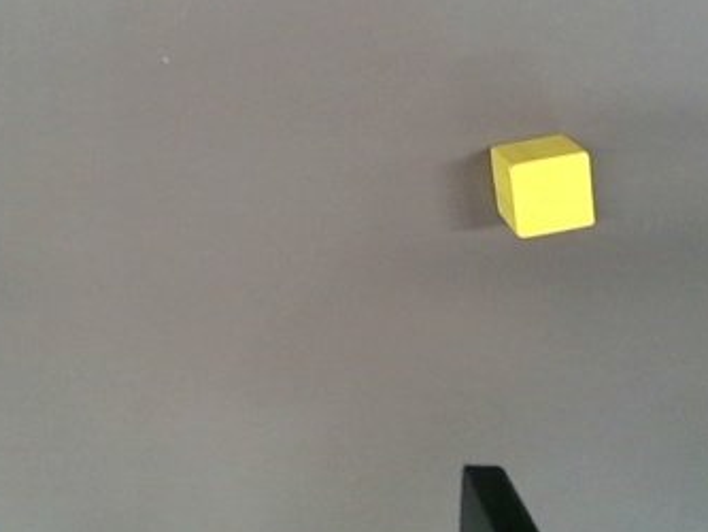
The block at (543, 188) has a width of 62 mm.
The depth of the block at (543, 188) is 507 mm.
